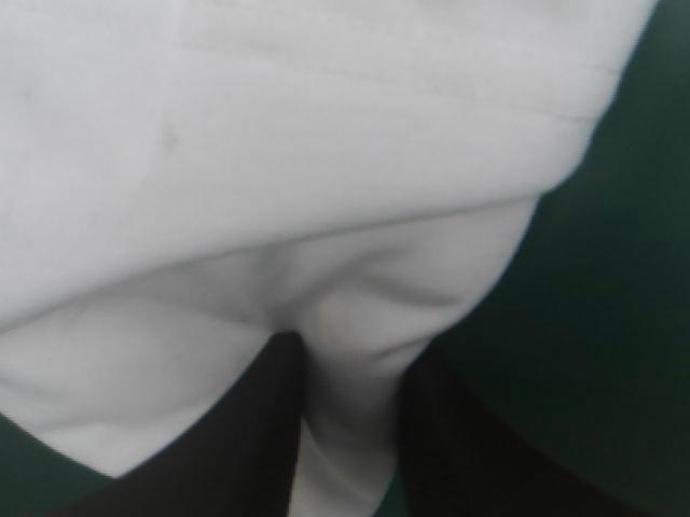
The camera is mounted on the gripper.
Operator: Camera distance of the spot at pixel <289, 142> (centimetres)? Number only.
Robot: 9.8
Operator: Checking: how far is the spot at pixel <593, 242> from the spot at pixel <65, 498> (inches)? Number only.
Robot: 7.9
